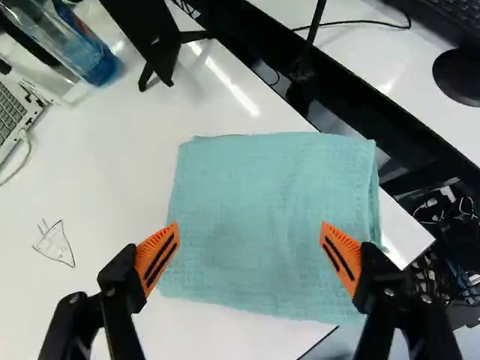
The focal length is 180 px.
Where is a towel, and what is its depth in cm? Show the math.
Location: (262, 217)
Opposite edges: (168, 205), (380, 236)
Apparent span = sqrt((380 - 168)**2 + (236 - 205)**2) = 214 px
Real span ~ 25.3 cm
Depth = focal length * real span / apparent span = 180 * 25.3 / 214 = 21.3 cm
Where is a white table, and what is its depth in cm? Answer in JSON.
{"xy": [104, 181], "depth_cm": 27.3}
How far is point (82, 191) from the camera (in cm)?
27.5
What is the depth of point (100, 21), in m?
0.368
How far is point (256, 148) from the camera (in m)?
0.226
